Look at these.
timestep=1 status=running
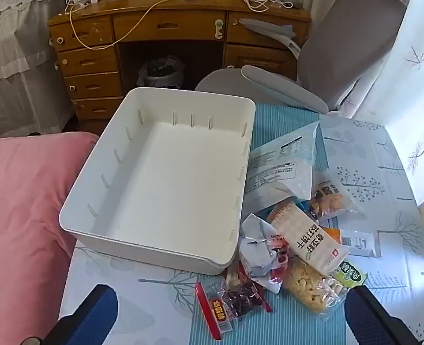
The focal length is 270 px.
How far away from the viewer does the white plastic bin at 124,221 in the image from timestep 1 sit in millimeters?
419
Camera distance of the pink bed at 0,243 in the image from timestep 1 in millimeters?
512
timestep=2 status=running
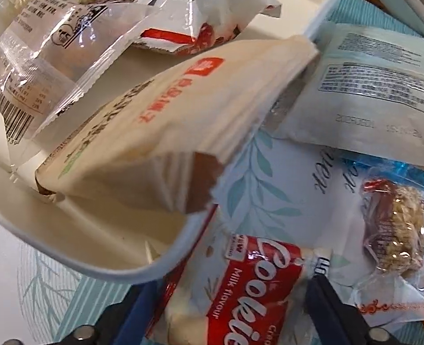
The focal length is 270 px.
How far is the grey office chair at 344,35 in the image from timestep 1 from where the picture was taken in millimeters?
682
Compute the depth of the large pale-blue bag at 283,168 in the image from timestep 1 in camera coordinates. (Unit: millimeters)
366
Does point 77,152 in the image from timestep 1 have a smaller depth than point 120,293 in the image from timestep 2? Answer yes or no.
no
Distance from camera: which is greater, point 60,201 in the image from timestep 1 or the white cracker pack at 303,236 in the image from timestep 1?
point 60,201 in the image from timestep 1
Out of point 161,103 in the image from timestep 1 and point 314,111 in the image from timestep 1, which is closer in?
point 161,103 in the image from timestep 1
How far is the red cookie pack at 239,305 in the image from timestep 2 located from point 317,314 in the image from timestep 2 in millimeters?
33
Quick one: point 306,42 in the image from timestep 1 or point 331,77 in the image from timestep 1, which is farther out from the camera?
point 306,42 in the image from timestep 1
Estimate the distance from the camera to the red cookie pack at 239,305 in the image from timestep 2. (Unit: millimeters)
102
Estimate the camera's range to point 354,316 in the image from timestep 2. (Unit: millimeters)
72
